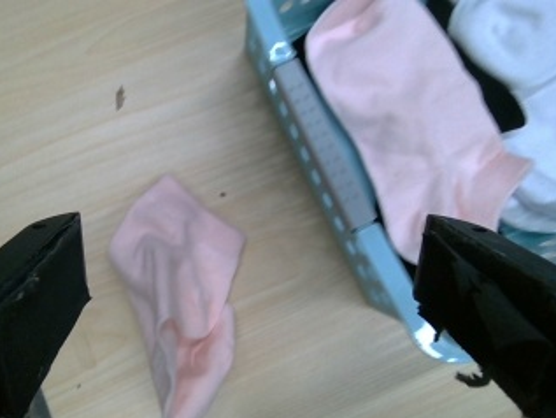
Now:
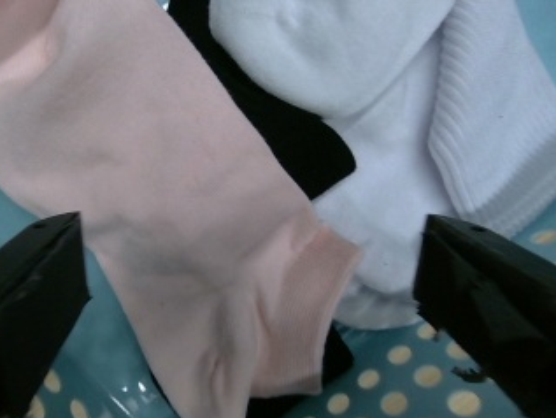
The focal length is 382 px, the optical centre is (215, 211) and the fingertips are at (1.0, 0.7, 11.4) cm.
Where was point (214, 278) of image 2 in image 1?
[436, 160]
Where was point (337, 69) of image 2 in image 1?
[526, 59]
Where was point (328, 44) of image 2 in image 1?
[523, 44]
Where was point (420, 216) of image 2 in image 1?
out of view
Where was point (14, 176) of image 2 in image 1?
[331, 84]
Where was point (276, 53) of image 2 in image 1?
[489, 45]
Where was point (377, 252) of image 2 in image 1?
[536, 177]
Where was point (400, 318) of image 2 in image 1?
[549, 227]
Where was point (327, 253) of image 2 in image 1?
[506, 163]
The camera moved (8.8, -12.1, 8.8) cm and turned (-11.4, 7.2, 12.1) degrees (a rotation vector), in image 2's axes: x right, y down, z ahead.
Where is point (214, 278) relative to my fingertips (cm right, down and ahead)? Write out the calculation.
Match in image 1: (436, 160)
Lens distortion: small
Without the rotation = (436, 160) rotated by (11.4, -7.2, -12.1) degrees = (364, 44)
Parallax in y = 44 - 278 = -234 px
Pixels from centre = 44 - 211 = -167 px
Depth = (focal length * move down - pixels from centre * move ahead) / parallax = (382 * (-12.1) - (-167) * 8.8) / (-234) = (-4622.2 - (-1469.6)) / (-234) = -3152.6 / (-234) = 13.5 cm
Right of the camera = (x - centre x) * depth / focal length = (214 - 215) * 13.5 / 382 = 0.0 cm
Down from the camera = (y - centre y) * depth / focal length = (278 - 211) * 13.5 / 382 = 2.4 cm
From the fingertips = (right, down, depth) - fingertips = (0.0, 2.4, 13.5) - (1.0, 0.7, 11.4) = (-1.0, 1.7, 2.1) cm
Between the fingers? no
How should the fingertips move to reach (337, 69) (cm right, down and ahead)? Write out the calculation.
Match in image 1: (526, 59)
Lens distortion: small
Without the rotation = (526, 59) rotated by (11.4, -7.2, -12.1) degrees = (438, -81)
Parallax in y = -81 - 69 = -150 px
Pixels from centre = -81 - 211 = -292 px
Depth = (focal length * move down - pixels from centre * move ahead) / parallax = (382 * (-12.1) - (-292) * 8.8) / (-150) = (-4622.2 - (-2569.6)) / (-150) = -2052.6 / (-150) = 13.7 cm
Right of the camera = (x - centre x) * depth / focal length = (337 - 215) * 13.7 / 382 = 4.4 cm
Down from the camera = (y - centre y) * depth / focal length = (69 - 211) * 13.7 / 382 = -5.1 cm
From the fingertips = (right, down, depth) - fingertips = (4.4, -5.1, 13.7) - (1.0, 0.7, 11.4) = (3.4, -5.8, 2.3) cm
Between the fingers? no
